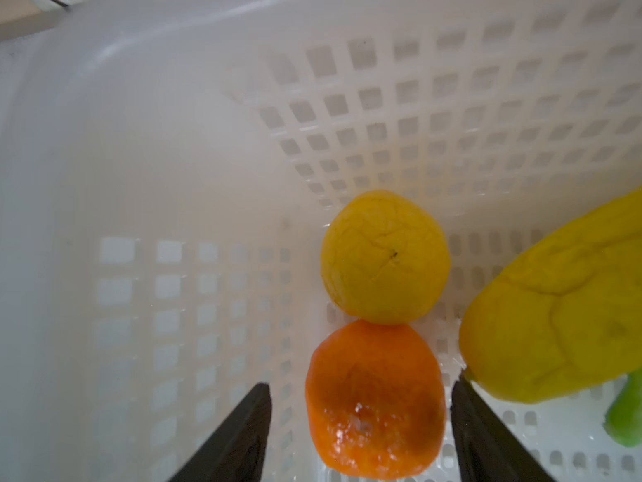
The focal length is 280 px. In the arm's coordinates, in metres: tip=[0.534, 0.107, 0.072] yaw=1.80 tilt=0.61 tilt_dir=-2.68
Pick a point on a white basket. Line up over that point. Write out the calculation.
White basket: pixel (126, 150)
Spot straight below the gripper: (359, 392)
Error right in the picture ≈ -0.057 m
Error up in the picture ≈ 0.071 m
Picture right, in the arm's axes = (cos(yaw), sin(yaw)) = (cos(1.80), sin(1.80)) = (-0.227, 0.974)
Picture up, in the arm's axes = (-sin(yaw), cos(yaw)) = (-0.974, -0.227)
Move = error right × picture right + error up × picture up = -0.057 × (-0.227, 0.974) + 0.071 × (-0.974, -0.227) = (-0.056, -0.072) m
New position = tip + move = (0.534, 0.107) + (-0.056, -0.072) = (0.478, 0.035) m
Distance to move = √((-0.056)² + (-0.072)²) = 0.091 m
Lined up before the move (within 0.02 m)? 0.091 ≥ 0.02, so no
